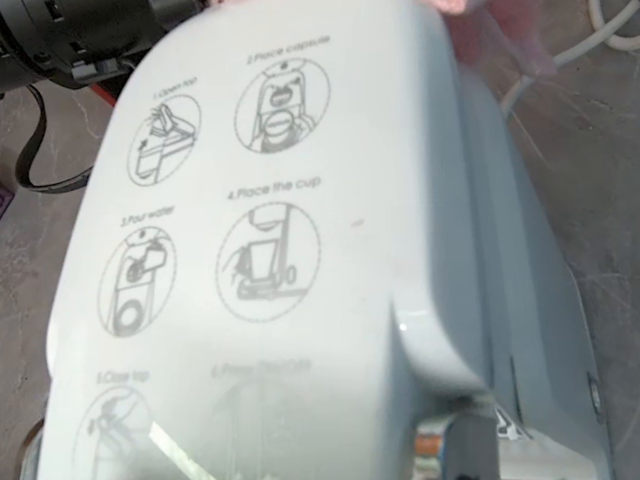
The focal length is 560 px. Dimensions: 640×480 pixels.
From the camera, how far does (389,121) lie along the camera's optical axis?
106mm

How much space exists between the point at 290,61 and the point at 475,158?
0.05 metres

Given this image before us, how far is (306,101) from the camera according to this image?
116 millimetres

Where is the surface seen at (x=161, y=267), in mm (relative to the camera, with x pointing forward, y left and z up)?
(114, 32, -5)

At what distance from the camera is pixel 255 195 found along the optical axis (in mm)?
111

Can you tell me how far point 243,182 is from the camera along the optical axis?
11.4 centimetres

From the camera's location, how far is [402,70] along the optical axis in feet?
0.36

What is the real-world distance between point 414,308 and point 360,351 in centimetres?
1.1

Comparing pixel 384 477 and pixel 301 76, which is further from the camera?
pixel 301 76

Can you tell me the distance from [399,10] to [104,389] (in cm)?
9.4

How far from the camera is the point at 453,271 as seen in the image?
97 millimetres

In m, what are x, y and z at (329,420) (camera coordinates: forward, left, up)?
(0.091, -0.001, -0.027)

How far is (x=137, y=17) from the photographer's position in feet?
0.63

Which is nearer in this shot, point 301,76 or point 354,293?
point 354,293

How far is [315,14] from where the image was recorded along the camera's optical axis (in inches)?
4.97

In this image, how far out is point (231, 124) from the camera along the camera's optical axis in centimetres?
12.1

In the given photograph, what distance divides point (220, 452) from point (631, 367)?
0.839ft

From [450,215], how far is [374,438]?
0.04 m

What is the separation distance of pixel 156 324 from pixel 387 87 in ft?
0.20

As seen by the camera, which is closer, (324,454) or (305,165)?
(324,454)

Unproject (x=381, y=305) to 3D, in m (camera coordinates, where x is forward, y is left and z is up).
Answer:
(0.094, -0.010, -0.010)
